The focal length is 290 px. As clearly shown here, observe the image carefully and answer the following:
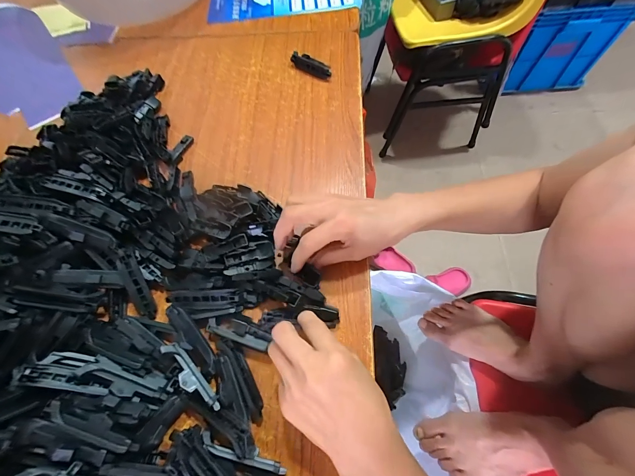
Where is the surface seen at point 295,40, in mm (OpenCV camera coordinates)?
(-36, -329, 485)

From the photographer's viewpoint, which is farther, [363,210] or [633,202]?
[363,210]

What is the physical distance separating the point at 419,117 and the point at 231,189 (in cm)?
100.7

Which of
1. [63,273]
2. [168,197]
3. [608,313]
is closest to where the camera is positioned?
[608,313]

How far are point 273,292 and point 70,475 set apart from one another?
0.191m

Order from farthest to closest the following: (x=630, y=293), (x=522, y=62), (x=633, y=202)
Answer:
(x=522, y=62), (x=630, y=293), (x=633, y=202)

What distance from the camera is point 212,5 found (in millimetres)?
552

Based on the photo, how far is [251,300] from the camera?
30.0 cm

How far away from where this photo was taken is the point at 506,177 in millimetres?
338

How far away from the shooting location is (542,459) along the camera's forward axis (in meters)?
0.365

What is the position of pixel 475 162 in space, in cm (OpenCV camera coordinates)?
(58.8, -28.0, 108.0)

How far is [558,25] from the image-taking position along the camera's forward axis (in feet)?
3.294

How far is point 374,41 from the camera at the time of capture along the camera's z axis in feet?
3.023

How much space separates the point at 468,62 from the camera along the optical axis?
2.733 feet

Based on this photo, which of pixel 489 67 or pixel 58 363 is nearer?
pixel 58 363

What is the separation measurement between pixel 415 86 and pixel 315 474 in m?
0.929

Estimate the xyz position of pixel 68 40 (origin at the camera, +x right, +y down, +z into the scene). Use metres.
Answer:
(-0.452, -0.359, 0.530)

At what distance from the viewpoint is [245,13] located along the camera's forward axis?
524 mm

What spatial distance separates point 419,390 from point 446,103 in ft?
2.743

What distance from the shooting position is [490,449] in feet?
1.228

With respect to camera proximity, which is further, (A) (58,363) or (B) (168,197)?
(B) (168,197)

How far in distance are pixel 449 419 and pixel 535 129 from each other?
46.73 inches

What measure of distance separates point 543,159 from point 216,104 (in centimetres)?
119.0
